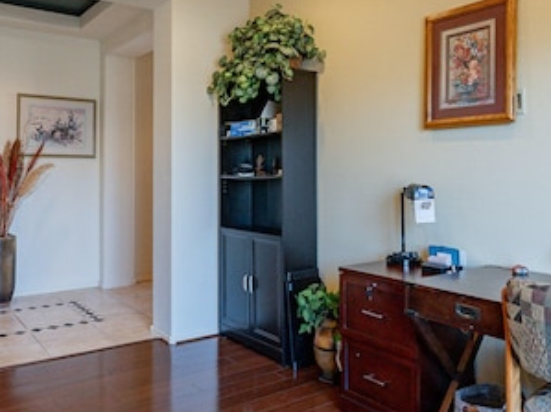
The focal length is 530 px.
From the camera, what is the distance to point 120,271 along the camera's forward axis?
5.64m

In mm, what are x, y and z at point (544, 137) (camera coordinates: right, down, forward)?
(1213, -322, 2399)

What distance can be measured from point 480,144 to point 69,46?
4322 mm

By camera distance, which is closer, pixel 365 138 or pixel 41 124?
pixel 365 138

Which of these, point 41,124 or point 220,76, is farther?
point 41,124

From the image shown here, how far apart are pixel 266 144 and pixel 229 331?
143cm

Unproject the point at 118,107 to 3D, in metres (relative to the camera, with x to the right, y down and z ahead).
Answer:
(-1.69, -1.07, 5.51)

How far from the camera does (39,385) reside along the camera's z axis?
3.12 metres

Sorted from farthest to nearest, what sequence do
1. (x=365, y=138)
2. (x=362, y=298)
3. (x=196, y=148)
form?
(x=196, y=148) > (x=365, y=138) > (x=362, y=298)

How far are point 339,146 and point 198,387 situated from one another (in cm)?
171

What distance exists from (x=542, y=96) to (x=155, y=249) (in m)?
2.84

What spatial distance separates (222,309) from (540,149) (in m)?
2.56

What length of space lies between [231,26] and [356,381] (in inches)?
108

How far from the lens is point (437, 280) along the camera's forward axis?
7.84 feet

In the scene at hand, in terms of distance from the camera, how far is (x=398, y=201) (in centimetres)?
307

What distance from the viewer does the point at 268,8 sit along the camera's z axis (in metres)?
3.97

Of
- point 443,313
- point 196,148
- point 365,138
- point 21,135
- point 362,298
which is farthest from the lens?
point 21,135

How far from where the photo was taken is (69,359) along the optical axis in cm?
353

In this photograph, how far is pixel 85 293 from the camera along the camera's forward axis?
535 centimetres

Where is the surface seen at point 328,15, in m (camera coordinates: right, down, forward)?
(0.36, -1.30, 3.46)

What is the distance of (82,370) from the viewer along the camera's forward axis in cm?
334

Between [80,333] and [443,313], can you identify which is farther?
[80,333]

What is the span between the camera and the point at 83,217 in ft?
18.0
